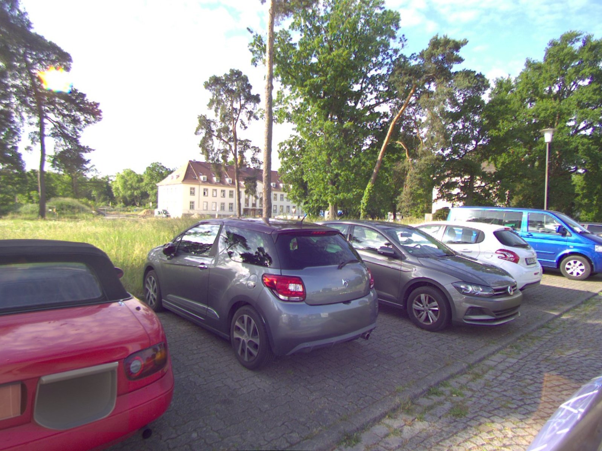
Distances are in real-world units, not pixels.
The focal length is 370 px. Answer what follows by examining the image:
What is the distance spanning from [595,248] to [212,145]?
48954 millimetres

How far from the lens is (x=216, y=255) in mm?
4235

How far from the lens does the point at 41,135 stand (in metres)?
35.4

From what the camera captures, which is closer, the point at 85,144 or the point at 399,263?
the point at 399,263

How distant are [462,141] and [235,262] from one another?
54.0 m

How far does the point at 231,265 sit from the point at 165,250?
1.39m

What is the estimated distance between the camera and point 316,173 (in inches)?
1763

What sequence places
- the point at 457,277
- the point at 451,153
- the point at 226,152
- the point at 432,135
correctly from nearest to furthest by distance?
1. the point at 457,277
2. the point at 432,135
3. the point at 451,153
4. the point at 226,152

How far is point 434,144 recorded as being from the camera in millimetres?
41047

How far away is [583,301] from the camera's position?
7.88 meters

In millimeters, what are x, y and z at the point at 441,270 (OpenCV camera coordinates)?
(1932, 599, 5339)

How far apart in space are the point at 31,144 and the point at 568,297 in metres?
42.8

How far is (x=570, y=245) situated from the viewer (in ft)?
36.8

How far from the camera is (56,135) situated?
4025cm

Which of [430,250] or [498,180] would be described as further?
[498,180]

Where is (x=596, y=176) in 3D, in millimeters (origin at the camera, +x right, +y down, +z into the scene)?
(36988, -5970, 49992)

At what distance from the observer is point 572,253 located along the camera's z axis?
1137 cm

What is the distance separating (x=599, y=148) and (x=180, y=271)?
199 feet

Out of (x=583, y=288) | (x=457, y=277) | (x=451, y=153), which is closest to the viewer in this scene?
(x=457, y=277)

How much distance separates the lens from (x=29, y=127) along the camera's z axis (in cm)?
3454

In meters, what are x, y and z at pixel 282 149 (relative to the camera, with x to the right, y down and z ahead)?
(-3.74, -14.57, 73.74)

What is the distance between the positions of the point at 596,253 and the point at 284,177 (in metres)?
59.1

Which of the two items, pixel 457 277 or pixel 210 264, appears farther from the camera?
pixel 457 277
